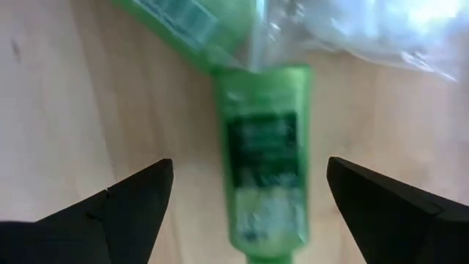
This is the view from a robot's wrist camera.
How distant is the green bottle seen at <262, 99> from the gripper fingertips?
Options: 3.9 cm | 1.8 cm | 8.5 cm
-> 3.9 cm
